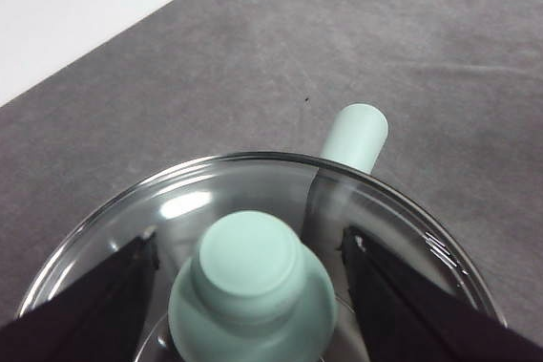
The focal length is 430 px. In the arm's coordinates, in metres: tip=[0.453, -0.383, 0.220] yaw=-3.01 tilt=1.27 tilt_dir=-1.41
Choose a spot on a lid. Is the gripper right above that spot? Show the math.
Lid: at (320, 197)
Spot straight below the gripper: (253, 242)
Gap right in the picture ≈ 0.026 m
Gap up in the picture ≈ 0.057 m
Picture right, in the arm's axes = (cos(yaw), sin(yaw)) = (cos(-3.01), sin(-3.01)) = (-0.991, -0.131)
Picture up, in the arm's axes = (-sin(yaw), cos(yaw)) = (0.131, -0.991)
Move = gap right * picture right + gap up * picture up = 0.026 * (-0.991, -0.131) + 0.057 * (0.131, -0.991) = (-0.018, -0.060) m
New position = tip + move = (0.453, -0.383) + (-0.018, -0.060) = (0.435, -0.443) m
Length of the move = sqrt((-0.018)^2 + (-0.060)^2) = 0.063 m
Lined up (within 0.02 m)? 0.063 >= 0.02, so no
